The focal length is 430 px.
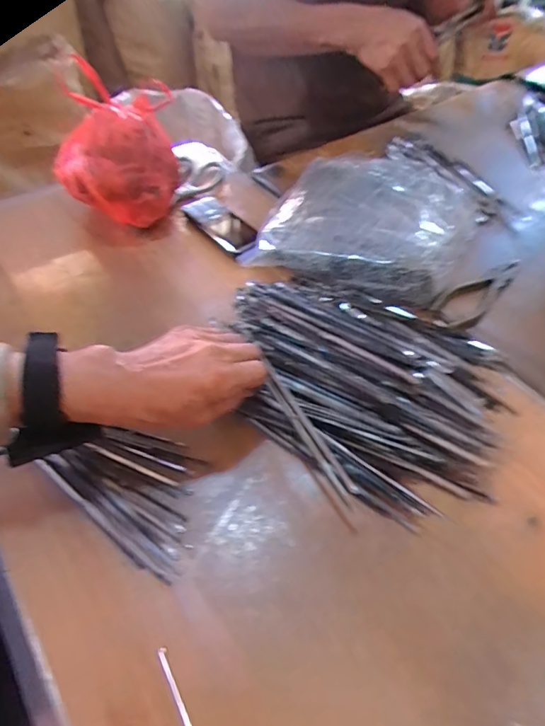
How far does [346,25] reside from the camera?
0.713 metres

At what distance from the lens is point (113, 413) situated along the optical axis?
0.310m

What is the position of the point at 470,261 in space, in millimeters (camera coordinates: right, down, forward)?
(241, -124, 522)

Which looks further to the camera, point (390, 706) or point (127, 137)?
point (127, 137)

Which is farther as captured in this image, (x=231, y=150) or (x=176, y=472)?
(x=231, y=150)

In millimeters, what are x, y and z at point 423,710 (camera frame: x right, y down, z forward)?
(97, 222, 273)

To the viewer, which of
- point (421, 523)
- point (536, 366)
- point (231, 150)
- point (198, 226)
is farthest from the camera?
point (231, 150)

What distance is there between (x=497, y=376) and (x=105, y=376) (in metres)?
0.368

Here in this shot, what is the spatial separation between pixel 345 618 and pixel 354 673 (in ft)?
0.106

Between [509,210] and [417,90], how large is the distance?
0.744 meters

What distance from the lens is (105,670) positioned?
0.287 meters

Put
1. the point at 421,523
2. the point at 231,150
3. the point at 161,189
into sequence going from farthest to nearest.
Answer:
the point at 231,150
the point at 161,189
the point at 421,523

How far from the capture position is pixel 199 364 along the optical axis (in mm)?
319

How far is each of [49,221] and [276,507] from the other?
0.482m

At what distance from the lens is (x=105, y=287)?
0.553 metres

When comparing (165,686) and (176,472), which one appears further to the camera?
(176,472)

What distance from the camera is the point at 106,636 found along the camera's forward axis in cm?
29.8

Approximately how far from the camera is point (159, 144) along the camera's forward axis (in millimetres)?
522

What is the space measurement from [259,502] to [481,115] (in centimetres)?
83.7

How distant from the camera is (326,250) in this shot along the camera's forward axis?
1.622ft

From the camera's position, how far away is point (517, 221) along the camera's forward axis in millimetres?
614

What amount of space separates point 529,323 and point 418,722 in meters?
0.405

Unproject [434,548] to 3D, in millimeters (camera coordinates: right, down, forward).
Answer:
(130, 148, 343)
